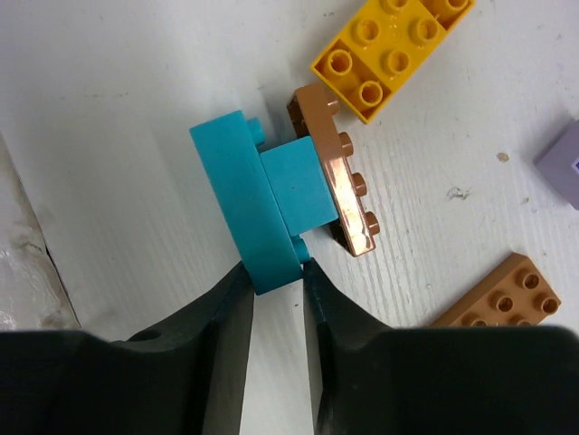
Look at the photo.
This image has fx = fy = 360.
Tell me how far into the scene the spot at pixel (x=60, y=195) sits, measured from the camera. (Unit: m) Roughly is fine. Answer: 0.15 meters
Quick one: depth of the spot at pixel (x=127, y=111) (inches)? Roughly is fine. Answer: 6 inches
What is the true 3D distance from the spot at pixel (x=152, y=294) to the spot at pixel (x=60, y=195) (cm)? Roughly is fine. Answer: 6 centimeters
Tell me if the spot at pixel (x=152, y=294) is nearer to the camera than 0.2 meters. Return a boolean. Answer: true
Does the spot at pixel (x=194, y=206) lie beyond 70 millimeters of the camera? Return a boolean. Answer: true
